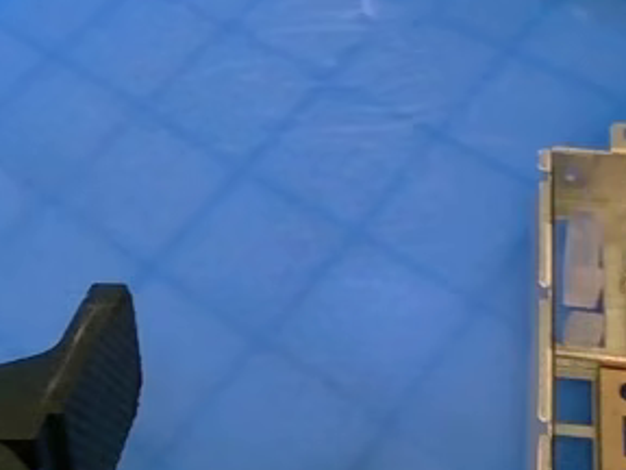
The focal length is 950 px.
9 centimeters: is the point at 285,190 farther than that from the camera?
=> Yes.
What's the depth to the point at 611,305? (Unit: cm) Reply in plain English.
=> The point at 611,305 has a depth from the camera of 18.6 centimeters.
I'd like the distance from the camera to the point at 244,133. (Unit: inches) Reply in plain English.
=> The camera sees the point at 244,133 at a depth of 8.9 inches.
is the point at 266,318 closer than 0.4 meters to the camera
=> Yes.
